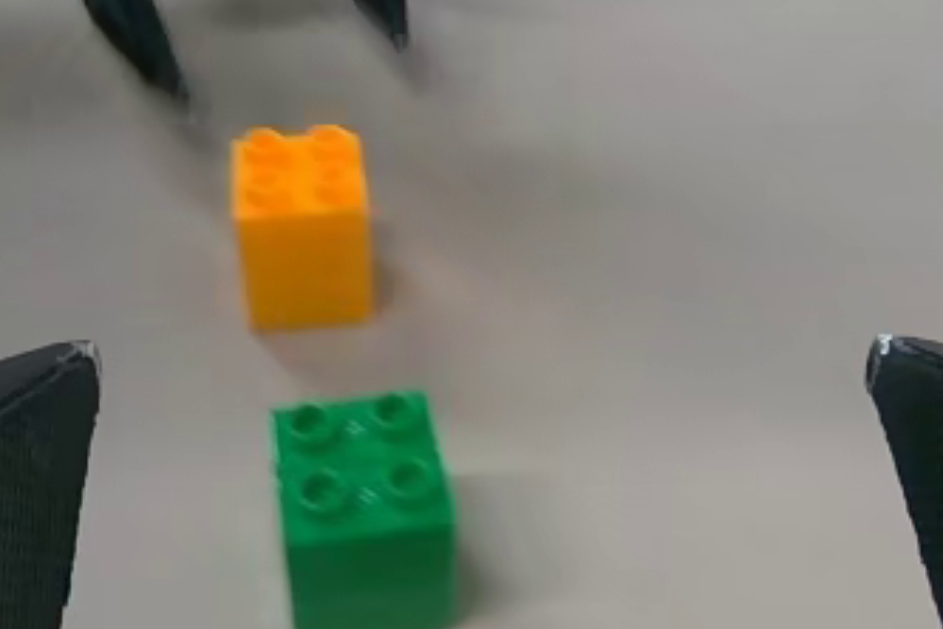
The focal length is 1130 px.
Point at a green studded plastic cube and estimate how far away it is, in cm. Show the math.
Position in the image: (358, 466)
Edges: (284, 529), (450, 509)
Span in pixels = √((450 - 284)² + (529 - 509)²) = 167 px
True span ≈ 2.9 cm
Depth = focal length × true span / span in pixels = 1130 × 2.9 / 167 = 19.6 cm
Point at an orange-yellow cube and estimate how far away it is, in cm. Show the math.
Position in the image: (295, 182)
Edges: (296, 137), (308, 327)
Span in pixels = √((308 - 296)² + (327 - 137)²) = 190 px
True span ≈ 4.6 cm
Depth = focal length × true span / span in pixels = 1130 × 4.6 / 190 = 27.4 cm
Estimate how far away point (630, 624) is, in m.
0.212
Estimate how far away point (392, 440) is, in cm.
20.4
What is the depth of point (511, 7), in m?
0.394
